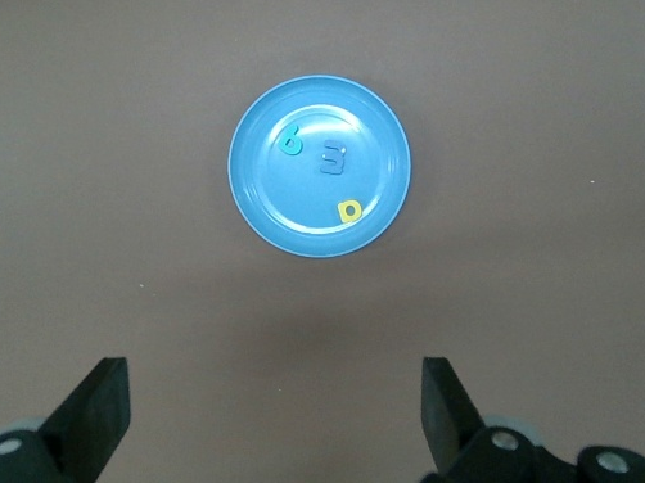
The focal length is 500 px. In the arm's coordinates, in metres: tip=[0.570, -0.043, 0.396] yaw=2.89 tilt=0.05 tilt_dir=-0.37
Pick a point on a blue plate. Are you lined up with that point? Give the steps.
Blue plate: at (320, 152)
Where the gripper would land: (318, 206)
Offset right in the picture ≈ 0.004 m
Offset up in the picture ≈ 0.061 m
Picture right, in the arm's axes = (cos(yaw), sin(yaw)) = (cos(2.89), sin(2.89)) = (-0.969, 0.249)
Picture up, in the arm's axes = (-sin(yaw), cos(yaw)) = (-0.249, -0.969)
Move = offset right × picture right + offset up × picture up = 0.004 × (-0.969, 0.249) + 0.061 × (-0.249, -0.969) = (-0.019, -0.058) m
Target = tip + move = (0.570, -0.043) + (-0.019, -0.058) = (0.551, -0.101) m
Length of the move = √((-0.019)² + (-0.058)²) = 0.061 m
Lined up (within 0.02 m)? 0.061 ≥ 0.02, so no
